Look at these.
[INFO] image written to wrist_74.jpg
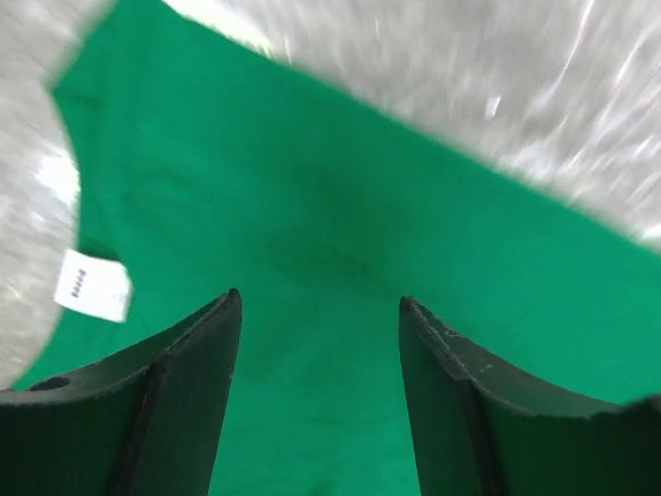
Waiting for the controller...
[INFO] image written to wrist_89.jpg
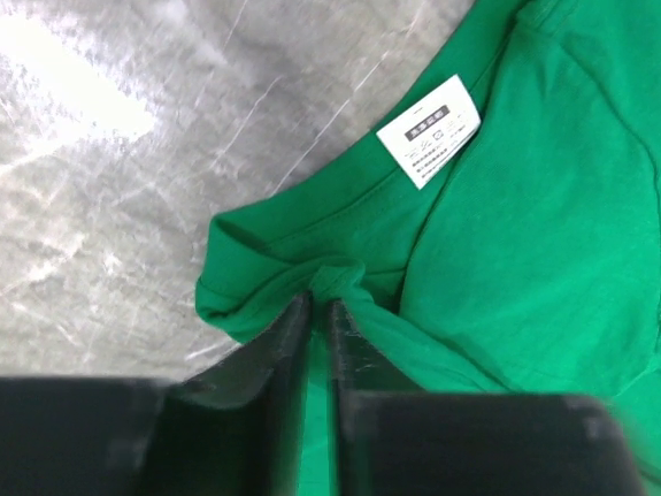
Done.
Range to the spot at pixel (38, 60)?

I'd estimate 12.6 cm.

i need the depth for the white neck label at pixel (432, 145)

That's 15.3 cm.

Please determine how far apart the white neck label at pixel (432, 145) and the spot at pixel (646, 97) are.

The distance is about 8.7 cm.

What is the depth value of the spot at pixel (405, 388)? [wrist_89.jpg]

Around 7.6 cm.

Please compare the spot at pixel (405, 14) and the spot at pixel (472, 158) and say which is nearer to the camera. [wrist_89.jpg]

The spot at pixel (405, 14), it seems.

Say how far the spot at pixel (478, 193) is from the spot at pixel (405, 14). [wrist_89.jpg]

That's roughly 7.1 cm.

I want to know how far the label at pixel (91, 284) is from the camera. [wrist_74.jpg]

Close to 22.0 cm.

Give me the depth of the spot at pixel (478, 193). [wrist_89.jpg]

Roughly 17.5 cm.

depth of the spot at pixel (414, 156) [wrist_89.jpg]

15.5 cm from the camera.

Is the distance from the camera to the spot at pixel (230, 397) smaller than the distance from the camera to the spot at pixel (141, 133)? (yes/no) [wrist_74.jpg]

no

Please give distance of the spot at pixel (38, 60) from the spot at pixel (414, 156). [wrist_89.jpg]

roughly 11.6 cm

